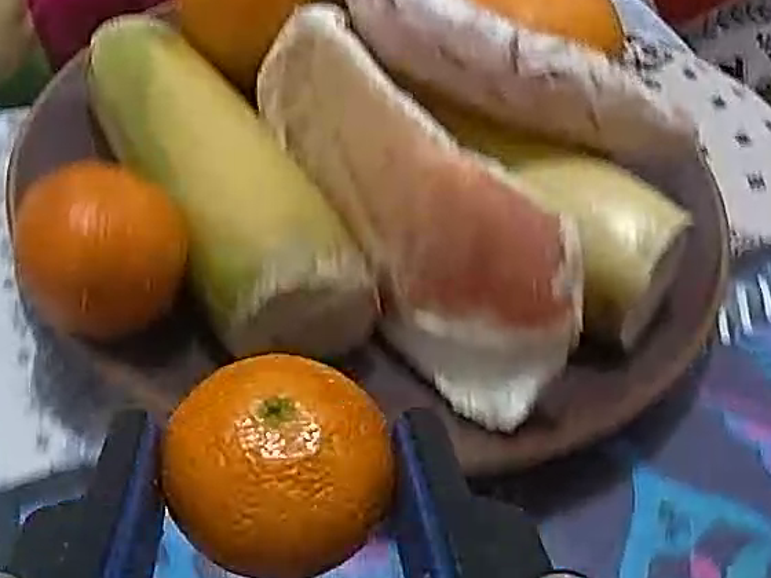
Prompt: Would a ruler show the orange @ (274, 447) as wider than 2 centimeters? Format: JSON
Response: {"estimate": true}

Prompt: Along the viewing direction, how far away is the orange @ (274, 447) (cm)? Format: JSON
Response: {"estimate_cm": 10.6}

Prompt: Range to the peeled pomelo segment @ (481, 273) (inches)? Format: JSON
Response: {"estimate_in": 6.4}

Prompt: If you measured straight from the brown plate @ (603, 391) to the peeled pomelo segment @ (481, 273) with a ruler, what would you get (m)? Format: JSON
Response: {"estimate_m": 0.043}

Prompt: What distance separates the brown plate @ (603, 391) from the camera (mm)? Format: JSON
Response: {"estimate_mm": 172}

